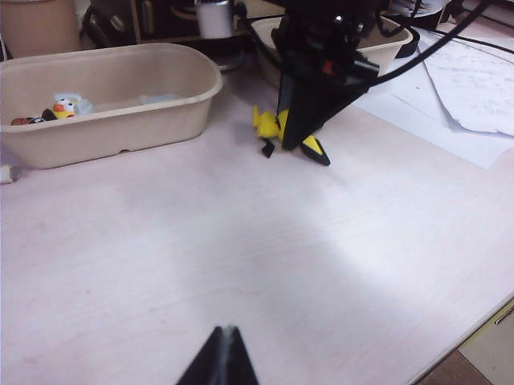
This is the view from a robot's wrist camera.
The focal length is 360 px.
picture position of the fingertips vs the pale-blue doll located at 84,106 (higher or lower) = Lower.
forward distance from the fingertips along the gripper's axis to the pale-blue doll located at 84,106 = 8.9 in.
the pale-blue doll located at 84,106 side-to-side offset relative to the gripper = Left by 5.4 in.
